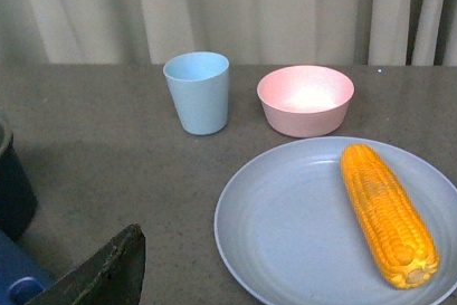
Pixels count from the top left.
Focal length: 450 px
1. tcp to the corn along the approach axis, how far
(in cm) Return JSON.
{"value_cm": 17.7}
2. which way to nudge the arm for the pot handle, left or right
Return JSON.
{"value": "left"}
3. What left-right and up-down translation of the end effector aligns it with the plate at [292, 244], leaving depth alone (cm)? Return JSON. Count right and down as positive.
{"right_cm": -0.7, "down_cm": 21.3}
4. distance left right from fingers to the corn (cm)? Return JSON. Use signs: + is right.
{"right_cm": 7.5}
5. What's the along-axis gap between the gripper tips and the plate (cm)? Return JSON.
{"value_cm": 21.8}
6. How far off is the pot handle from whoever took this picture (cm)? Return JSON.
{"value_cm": 26.8}
